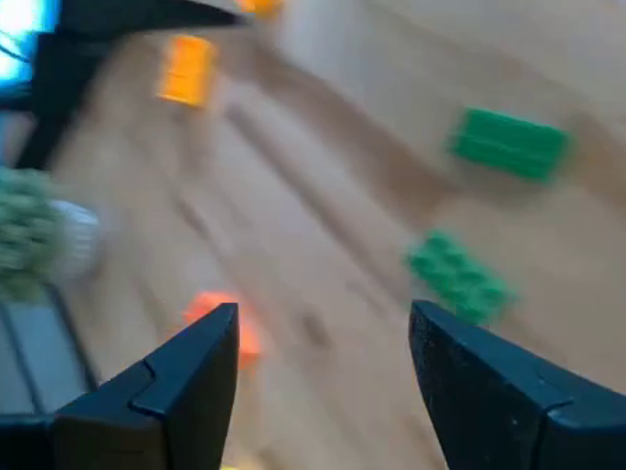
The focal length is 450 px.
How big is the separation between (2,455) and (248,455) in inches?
15.16

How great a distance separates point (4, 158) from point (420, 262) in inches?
26.35

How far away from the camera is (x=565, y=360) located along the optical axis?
272mm

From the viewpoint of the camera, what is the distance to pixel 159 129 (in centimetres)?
49.1

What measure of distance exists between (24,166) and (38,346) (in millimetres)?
253

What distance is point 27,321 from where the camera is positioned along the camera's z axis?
58.9 centimetres

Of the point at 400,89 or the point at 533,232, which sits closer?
the point at 533,232

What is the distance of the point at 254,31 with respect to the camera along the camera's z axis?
1.422ft

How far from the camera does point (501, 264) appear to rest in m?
0.297

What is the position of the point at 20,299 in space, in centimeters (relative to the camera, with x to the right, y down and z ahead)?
(-30.9, 6.8, 45.5)

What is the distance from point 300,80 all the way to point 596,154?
0.763ft

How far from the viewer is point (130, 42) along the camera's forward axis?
0.541 metres

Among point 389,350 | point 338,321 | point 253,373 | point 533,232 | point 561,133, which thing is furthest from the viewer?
point 253,373

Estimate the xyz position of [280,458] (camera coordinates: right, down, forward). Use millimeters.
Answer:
(-26, 181, 362)

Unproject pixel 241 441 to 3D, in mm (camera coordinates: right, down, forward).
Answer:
(-62, 178, 384)

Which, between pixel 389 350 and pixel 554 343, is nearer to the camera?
pixel 554 343

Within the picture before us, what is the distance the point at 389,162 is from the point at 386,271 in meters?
0.081

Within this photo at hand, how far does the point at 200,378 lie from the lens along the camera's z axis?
0.072 meters

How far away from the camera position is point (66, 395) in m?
0.523

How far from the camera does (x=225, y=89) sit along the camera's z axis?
0.445m

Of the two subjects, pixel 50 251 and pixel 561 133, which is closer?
pixel 561 133

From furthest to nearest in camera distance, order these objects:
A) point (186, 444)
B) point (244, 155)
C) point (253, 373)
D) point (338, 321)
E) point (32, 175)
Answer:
1. point (32, 175)
2. point (244, 155)
3. point (253, 373)
4. point (338, 321)
5. point (186, 444)

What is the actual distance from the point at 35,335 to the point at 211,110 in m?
0.390
